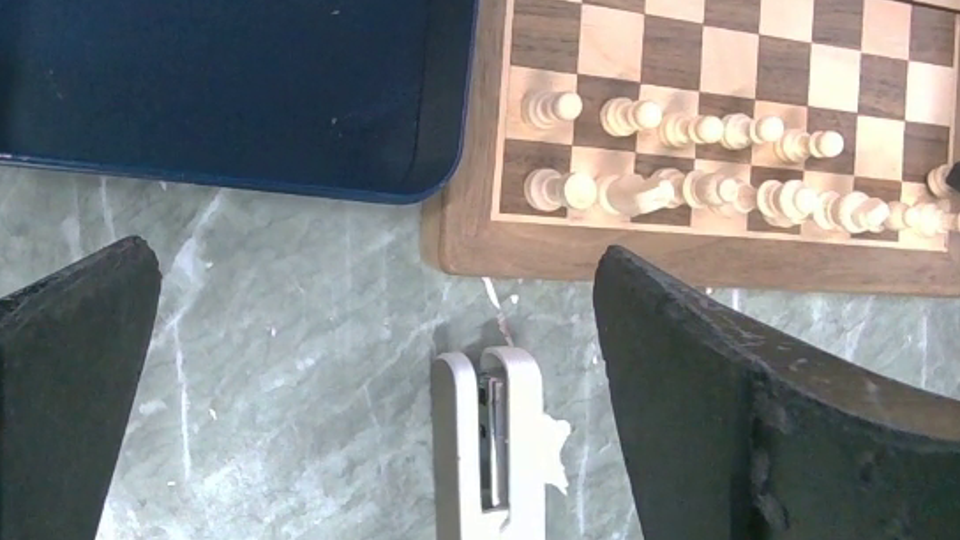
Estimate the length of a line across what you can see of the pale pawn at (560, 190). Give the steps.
Actual span: about 2.9 cm
Edges: (526, 190), (597, 190)
Span in the image = 597 - 526 = 71 px
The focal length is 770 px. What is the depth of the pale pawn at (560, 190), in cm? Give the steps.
Distance = focal length * actual span / span in the image = 770 * 2.9 / 71 = 31.5 cm
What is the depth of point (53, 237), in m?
0.28
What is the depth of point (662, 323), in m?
0.11
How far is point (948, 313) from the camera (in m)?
0.41
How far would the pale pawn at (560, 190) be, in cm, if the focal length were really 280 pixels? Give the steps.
Distance = focal length * actual span / span in the image = 280 * 2.9 / 71 = 11.4 cm
